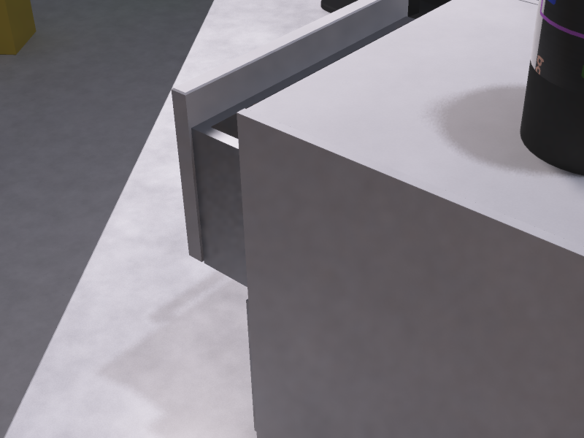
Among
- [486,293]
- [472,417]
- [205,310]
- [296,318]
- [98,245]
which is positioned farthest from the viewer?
[98,245]

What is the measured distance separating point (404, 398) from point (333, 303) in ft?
0.211

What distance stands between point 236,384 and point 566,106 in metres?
0.370

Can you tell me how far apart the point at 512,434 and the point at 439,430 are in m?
0.049

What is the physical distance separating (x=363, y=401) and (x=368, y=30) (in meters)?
0.264

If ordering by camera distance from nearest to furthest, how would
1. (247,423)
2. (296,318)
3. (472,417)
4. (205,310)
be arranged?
(472,417), (296,318), (247,423), (205,310)

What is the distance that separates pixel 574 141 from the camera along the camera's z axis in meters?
0.406

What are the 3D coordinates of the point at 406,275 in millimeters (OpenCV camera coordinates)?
(57, 28, 437)

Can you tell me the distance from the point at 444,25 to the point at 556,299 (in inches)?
9.44

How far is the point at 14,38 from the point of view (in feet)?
10.510

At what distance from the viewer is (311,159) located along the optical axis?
0.446m

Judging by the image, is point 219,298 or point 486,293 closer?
point 486,293

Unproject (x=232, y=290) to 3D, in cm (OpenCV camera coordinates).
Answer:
(-5.2, 6.3, 77.2)

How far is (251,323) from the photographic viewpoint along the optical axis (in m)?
0.553

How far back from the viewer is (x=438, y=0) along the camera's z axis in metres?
1.294

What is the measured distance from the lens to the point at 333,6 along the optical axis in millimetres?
1283

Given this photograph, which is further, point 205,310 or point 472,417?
point 205,310

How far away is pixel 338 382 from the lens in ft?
1.699

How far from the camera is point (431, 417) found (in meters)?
0.475

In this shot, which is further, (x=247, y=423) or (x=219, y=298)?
(x=219, y=298)

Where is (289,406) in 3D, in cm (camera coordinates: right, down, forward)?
(-0.2, 12.0, 56.7)

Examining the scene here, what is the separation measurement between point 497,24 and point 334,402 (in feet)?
0.843

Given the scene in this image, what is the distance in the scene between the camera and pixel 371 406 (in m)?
0.507
